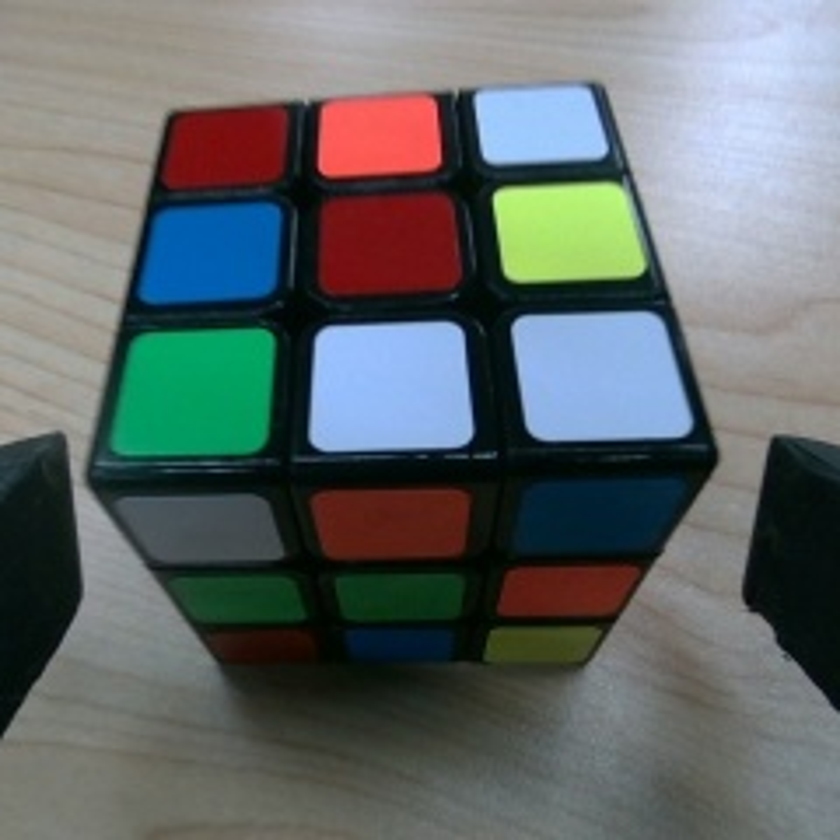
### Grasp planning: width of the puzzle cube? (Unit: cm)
5.3

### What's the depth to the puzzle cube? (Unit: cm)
7.1

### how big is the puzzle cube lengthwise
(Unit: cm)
7.6

